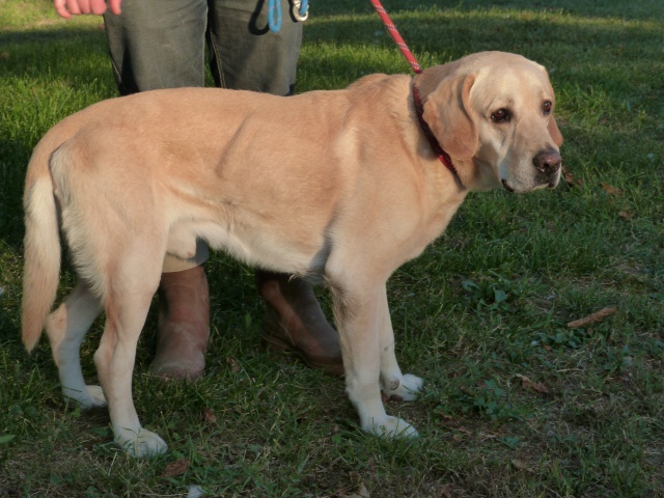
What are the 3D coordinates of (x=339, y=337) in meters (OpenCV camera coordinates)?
(0.03, 0.30, 2.72)

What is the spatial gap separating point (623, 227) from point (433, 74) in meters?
1.94

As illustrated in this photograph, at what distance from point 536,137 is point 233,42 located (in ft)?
4.23

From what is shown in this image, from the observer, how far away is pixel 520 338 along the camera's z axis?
3291mm

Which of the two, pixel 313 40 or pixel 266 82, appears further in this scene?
pixel 313 40

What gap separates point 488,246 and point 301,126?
157cm

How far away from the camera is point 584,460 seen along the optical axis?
8.25 feet

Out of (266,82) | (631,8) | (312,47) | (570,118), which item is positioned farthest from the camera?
(631,8)

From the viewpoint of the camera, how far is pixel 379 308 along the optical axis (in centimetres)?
270

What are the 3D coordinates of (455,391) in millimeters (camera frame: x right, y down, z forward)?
(447, 515, 2918)

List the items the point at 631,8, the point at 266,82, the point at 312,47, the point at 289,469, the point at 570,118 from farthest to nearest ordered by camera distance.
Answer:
1. the point at 631,8
2. the point at 312,47
3. the point at 570,118
4. the point at 266,82
5. the point at 289,469

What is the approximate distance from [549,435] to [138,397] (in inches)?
55.2

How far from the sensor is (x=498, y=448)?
8.63ft

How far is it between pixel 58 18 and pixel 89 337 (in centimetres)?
1149

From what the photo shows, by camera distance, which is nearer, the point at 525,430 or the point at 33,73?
the point at 525,430

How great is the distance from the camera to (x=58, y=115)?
4.71 metres

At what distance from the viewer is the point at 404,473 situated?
249cm

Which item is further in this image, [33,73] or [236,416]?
[33,73]

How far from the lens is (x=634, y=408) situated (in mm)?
2844

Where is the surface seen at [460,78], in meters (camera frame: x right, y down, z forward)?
(0.40, -0.54, 2.55)

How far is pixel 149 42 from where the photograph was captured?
2871 millimetres

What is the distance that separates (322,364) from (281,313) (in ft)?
0.88

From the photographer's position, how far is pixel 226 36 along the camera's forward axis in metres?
3.16
